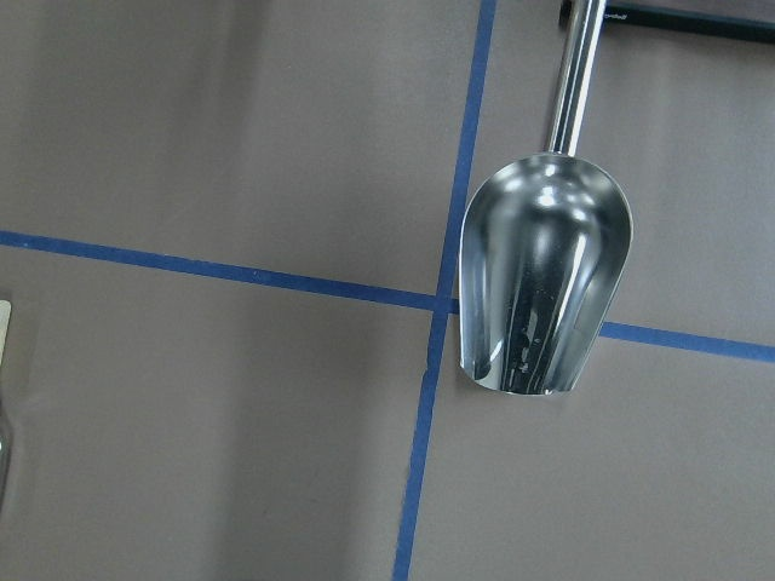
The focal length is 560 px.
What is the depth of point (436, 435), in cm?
36.0
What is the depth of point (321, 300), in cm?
37.0
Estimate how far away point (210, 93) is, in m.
0.384
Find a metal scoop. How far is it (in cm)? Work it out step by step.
Pixel: (545, 285)
Opposite edges: (491, 176), (632, 223)
Size in the image = √((632 - 491)² + (223 - 176)²) = 149 px
Real size ≈ 8.4 cm
Depth = focal length × real size / size in the image = 560 × 8.4 / 149 = 31.6 cm
